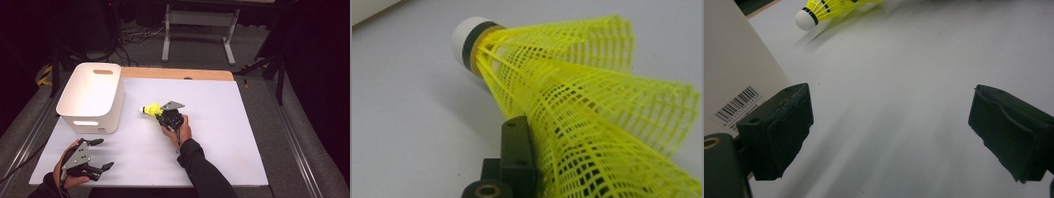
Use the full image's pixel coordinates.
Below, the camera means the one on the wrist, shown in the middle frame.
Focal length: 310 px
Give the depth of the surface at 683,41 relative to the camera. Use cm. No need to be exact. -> 20 cm
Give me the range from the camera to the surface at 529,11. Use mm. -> 221 mm
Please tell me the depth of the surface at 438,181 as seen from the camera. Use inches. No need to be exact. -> 5 in
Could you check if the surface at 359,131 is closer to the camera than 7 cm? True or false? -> false
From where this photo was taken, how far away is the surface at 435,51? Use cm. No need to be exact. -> 19 cm
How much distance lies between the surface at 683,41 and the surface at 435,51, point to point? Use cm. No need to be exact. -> 16 cm
